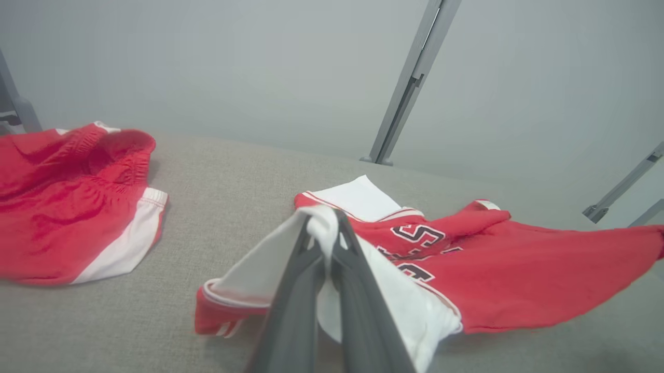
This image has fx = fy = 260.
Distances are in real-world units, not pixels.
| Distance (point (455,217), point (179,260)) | 11.9 inches. |
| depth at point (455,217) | 12.3 inches. |
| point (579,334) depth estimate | 11.1 inches. |
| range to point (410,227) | 11.0 inches. |
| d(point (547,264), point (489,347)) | 3.9 inches. |
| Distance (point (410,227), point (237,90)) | 20.9 inches. |
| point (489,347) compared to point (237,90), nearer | Point (489,347). |
